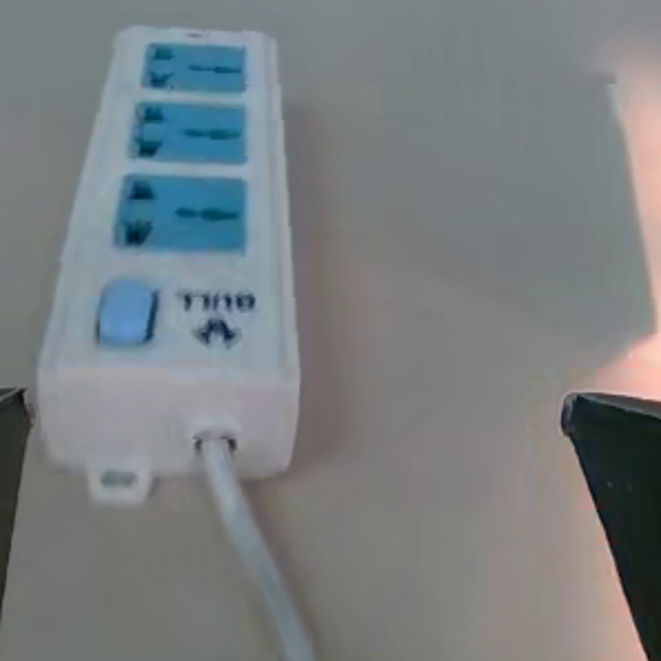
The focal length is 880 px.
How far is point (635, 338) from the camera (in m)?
0.24
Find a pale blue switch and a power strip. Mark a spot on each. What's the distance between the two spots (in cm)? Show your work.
Pale blue switch: at (125, 300), depth ≈ 18.4 cm
Power strip: at (169, 353), depth ≈ 17.6 cm
Offset in the image plane ≈ 1.5 cm
Depth offset = 18.4 - 17.6 = 0.8 cm
Total distance = √(offset in the image plane² + depth offset²) = √(1.5² + 0.8²) = 1.7 cm
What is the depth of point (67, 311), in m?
0.18
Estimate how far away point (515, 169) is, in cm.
29.1
